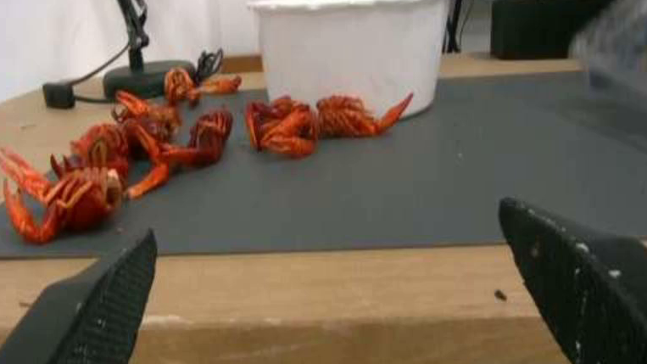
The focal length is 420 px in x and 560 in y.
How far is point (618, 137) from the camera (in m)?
0.337
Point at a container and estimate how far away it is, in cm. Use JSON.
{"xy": [368, 46], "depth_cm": 36.9}
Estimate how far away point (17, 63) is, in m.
0.808
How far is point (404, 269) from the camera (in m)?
0.205
